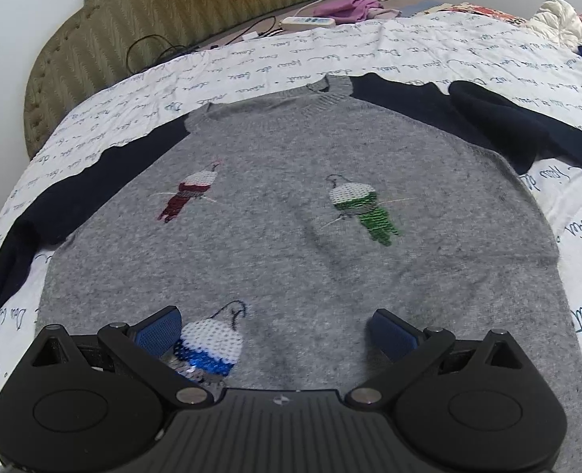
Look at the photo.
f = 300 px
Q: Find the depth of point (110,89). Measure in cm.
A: The camera is 57.1 cm from point (110,89).
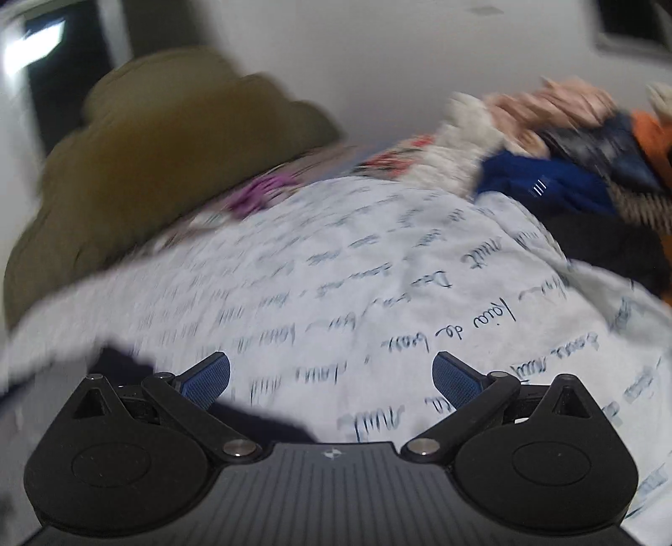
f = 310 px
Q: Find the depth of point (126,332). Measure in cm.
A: The camera is 39.9 cm from point (126,332).
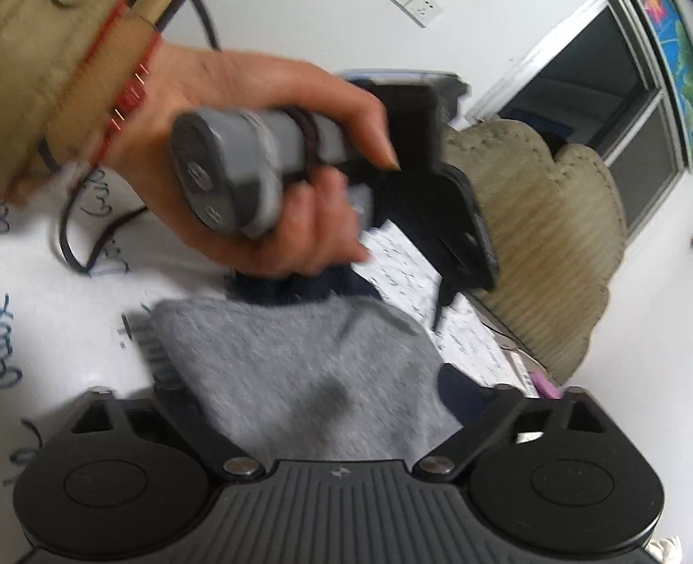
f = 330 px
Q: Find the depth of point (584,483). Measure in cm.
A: The camera is 4.2 cm from point (584,483).
